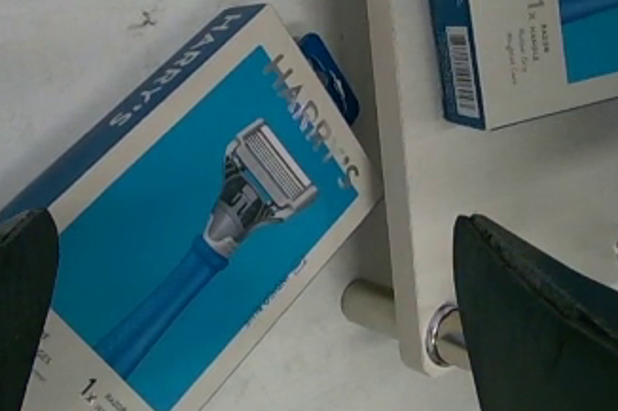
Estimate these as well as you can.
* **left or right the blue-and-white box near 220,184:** left
